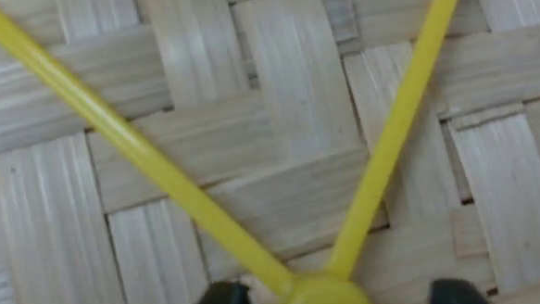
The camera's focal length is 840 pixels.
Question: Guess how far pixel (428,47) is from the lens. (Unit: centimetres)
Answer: Around 12.7 cm.

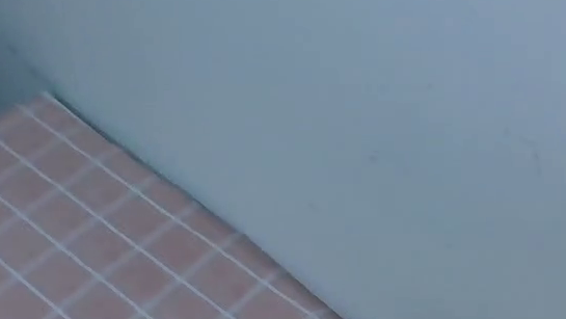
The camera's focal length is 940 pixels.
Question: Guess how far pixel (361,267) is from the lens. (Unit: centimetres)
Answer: Around 55.7 cm.

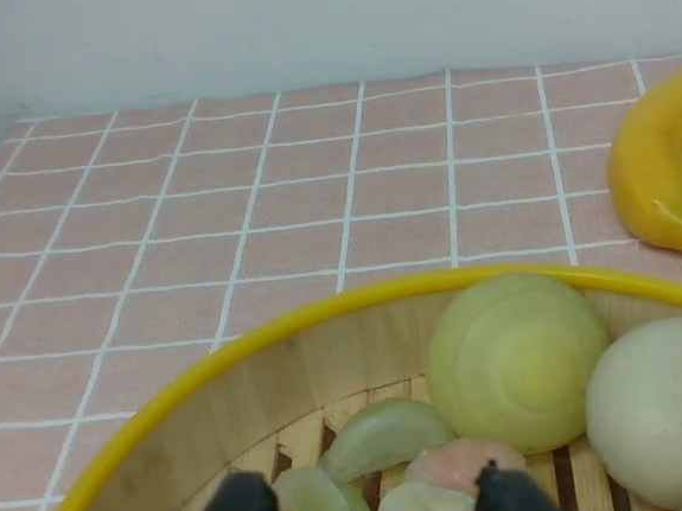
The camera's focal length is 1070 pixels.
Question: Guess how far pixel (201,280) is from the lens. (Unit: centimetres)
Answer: Around 47.3 cm.

